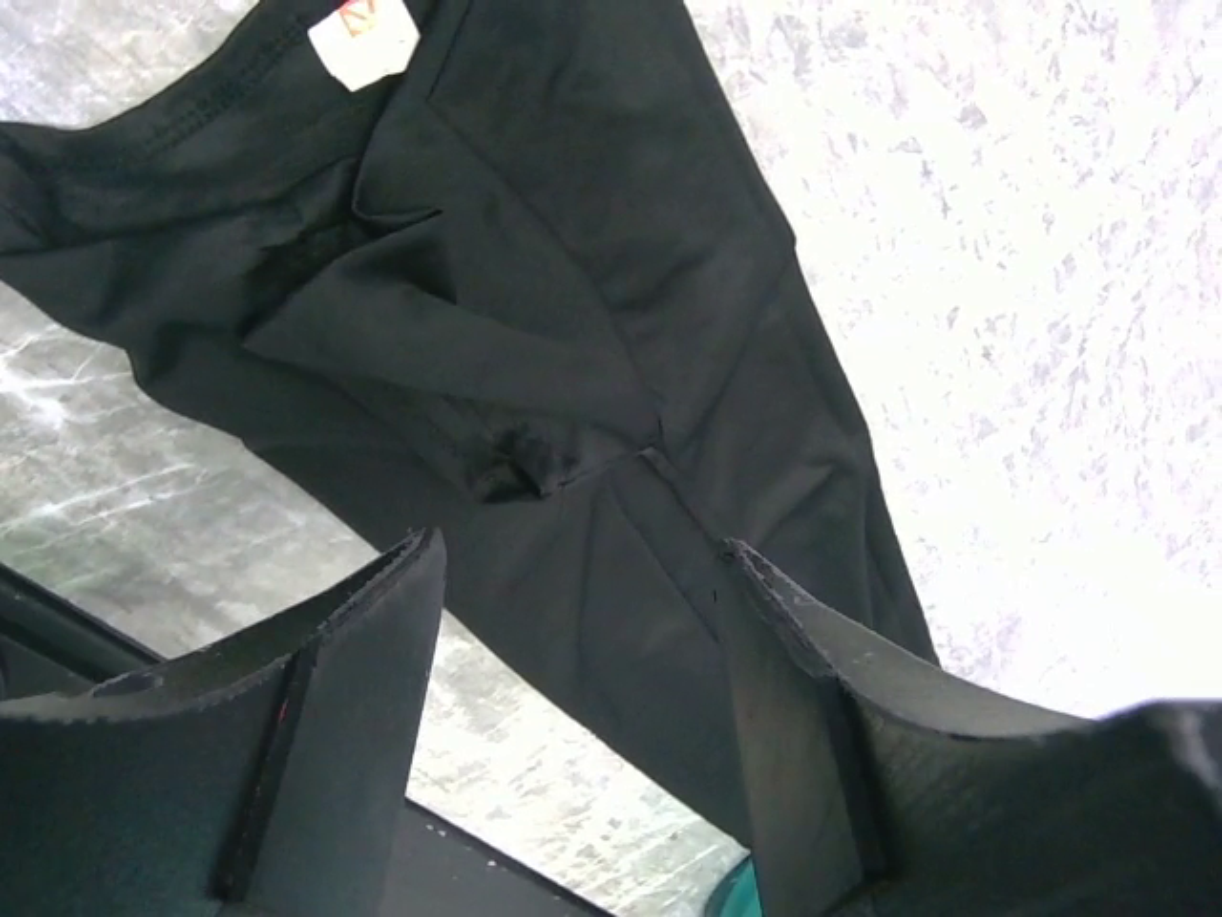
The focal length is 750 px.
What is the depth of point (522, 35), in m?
0.249
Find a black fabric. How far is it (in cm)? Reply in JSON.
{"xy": [485, 291], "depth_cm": 27.5}
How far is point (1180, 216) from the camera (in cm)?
49.4
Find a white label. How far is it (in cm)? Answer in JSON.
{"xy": [367, 39], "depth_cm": 22.8}
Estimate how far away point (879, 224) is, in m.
0.368
